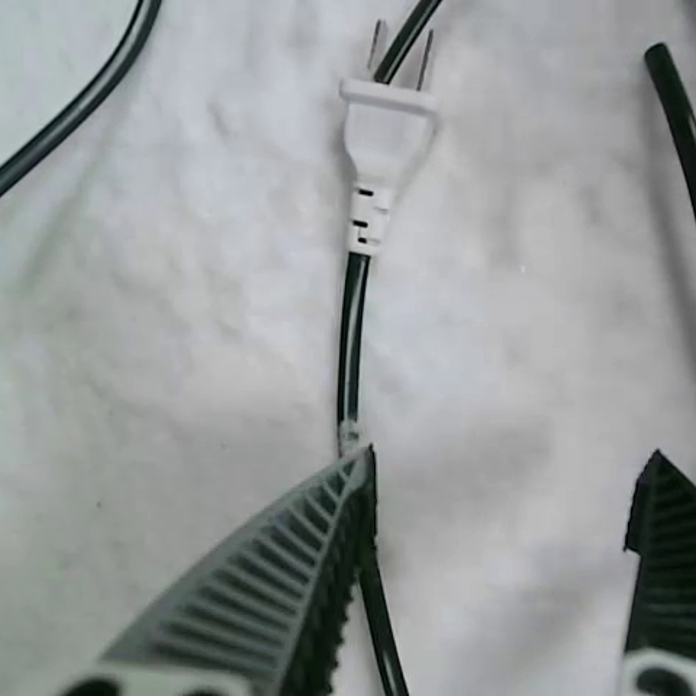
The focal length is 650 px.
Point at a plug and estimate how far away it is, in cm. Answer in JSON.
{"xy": [390, 126], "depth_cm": 14.6}
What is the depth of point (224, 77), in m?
0.164
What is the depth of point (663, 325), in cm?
14.5
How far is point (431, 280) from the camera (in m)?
0.154
